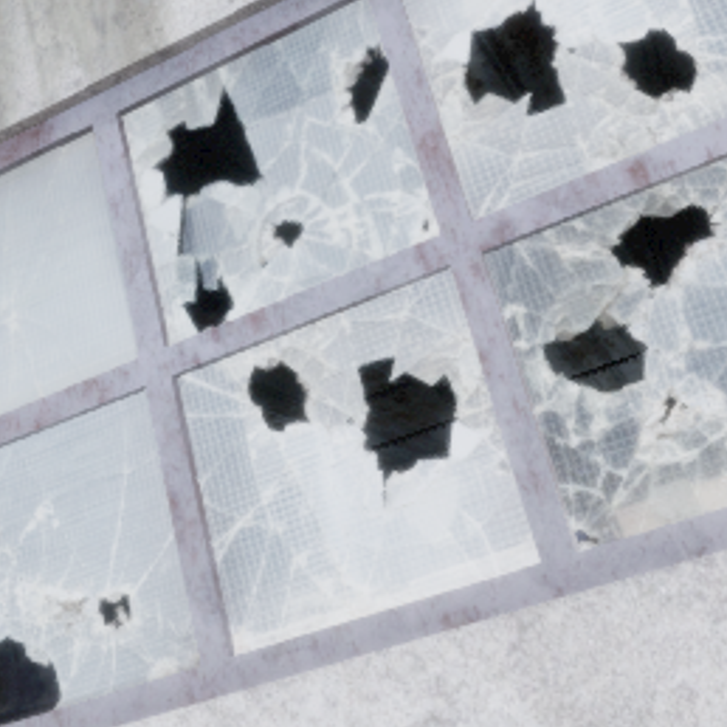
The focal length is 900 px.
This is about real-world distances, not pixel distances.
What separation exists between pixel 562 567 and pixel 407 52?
1645 mm

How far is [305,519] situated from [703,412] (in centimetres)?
902

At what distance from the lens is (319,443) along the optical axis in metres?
17.0

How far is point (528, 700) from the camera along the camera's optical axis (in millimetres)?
2325

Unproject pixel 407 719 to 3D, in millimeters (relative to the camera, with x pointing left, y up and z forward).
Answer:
(-129, -959, 2452)

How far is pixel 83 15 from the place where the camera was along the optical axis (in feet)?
10.9

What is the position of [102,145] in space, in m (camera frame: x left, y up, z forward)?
(0.90, 0.77, 3.28)

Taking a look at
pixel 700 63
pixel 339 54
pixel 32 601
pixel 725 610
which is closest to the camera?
pixel 725 610

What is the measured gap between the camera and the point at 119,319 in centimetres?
924

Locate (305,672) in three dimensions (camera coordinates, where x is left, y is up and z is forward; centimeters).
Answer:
(15, -88, 263)

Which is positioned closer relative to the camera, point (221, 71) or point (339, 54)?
point (221, 71)

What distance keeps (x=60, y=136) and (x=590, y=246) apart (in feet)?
30.0

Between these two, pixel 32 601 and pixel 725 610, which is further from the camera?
pixel 32 601

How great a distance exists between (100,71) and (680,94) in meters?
5.88

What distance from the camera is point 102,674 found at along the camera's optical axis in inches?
805

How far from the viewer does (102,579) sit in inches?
846

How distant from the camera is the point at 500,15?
18.0 ft

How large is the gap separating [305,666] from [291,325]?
1.02 meters

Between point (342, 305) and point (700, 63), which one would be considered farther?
point (700, 63)

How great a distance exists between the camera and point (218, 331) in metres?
2.96

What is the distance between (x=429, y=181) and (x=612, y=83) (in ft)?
16.1

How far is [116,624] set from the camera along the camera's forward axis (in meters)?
21.4

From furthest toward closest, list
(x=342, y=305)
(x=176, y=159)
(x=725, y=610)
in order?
(x=176, y=159) → (x=342, y=305) → (x=725, y=610)
